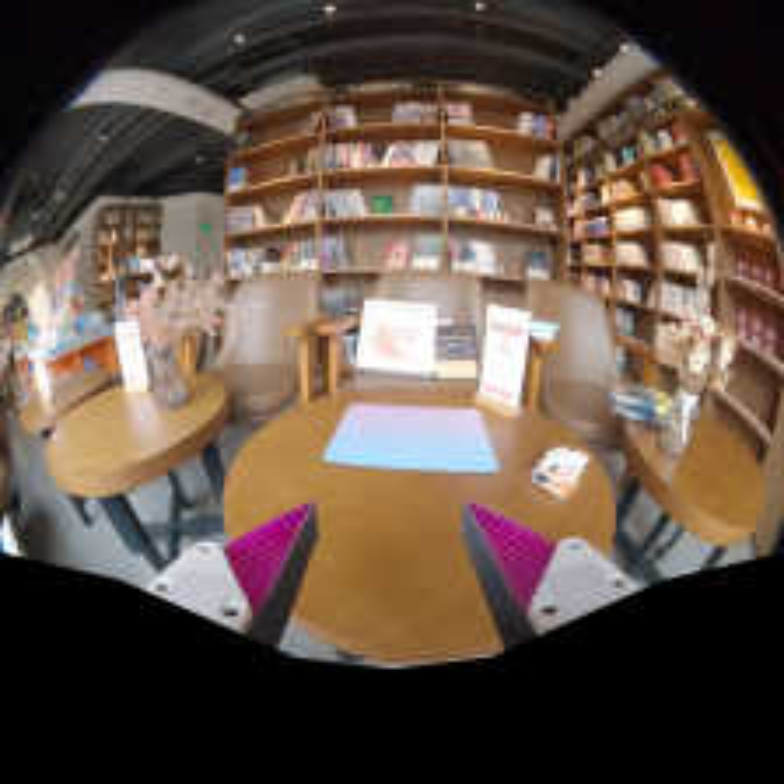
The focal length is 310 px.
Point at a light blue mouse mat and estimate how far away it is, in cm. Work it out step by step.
Position in the image: (414, 439)
Edge pixels: (335, 434), (492, 442)
Span in the image = sqrt((492 - 335)**2 + (442 - 434)**2) = 157 px
Physical span ~ 26.8 cm
Distance = focal length * physical span / span in the image = 310 * 26.8 / 157 = 52.9 cm
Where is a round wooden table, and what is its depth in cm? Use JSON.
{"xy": [351, 526], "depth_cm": 32.5}
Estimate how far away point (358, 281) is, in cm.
226.1
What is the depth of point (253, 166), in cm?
185.7
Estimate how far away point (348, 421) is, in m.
0.562
